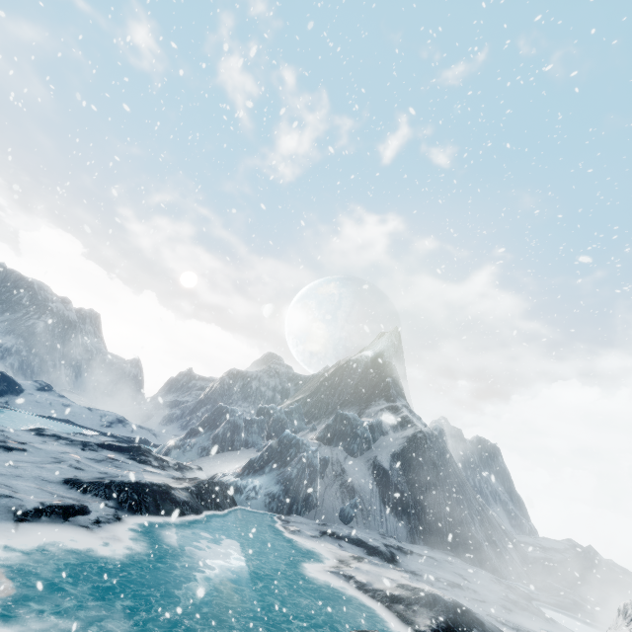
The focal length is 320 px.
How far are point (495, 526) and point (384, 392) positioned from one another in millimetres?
21850

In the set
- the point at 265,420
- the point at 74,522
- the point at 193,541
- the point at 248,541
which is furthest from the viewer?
the point at 265,420

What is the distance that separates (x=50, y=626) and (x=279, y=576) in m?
7.98

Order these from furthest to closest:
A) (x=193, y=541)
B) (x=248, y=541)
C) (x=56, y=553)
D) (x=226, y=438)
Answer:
1. (x=226, y=438)
2. (x=248, y=541)
3. (x=193, y=541)
4. (x=56, y=553)

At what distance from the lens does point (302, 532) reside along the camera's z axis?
18734 mm

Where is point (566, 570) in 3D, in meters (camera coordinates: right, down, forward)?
(23.65, 24.03, 29.86)

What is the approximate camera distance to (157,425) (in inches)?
3093

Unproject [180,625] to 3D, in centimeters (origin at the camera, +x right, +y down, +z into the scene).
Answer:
(-309, 705, 720)

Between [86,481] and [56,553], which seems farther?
[86,481]

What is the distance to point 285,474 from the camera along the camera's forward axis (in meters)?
26.2

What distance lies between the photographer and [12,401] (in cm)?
4481

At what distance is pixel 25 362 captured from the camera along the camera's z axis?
7869 cm

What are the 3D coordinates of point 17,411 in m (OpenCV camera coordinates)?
(-38.14, 12.17, 40.34)

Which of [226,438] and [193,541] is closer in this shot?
[193,541]

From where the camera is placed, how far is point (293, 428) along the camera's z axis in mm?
45906

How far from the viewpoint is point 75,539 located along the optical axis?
9398 mm

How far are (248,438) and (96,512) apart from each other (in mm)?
29390

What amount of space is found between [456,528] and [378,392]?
78.6ft

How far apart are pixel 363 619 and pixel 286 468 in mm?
17612

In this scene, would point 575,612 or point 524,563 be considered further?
point 524,563

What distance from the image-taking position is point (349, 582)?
12.6 meters

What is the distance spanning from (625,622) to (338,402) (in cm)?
4188

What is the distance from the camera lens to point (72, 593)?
7.16 meters
